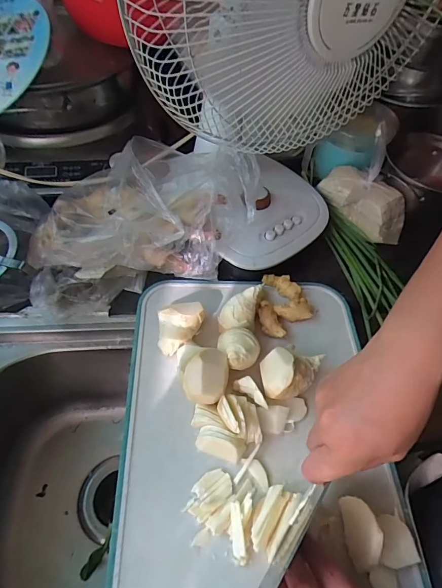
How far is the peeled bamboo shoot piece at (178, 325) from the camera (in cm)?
44.0
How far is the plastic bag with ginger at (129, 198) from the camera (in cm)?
49.5
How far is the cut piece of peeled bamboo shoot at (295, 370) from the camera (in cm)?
41.6
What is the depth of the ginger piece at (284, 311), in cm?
49.9
